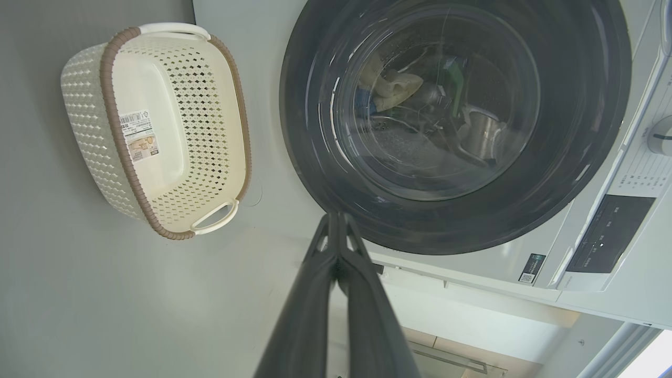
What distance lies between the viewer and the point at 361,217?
0.47 meters

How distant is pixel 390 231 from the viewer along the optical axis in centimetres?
46.3

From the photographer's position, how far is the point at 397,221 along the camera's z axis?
461 mm
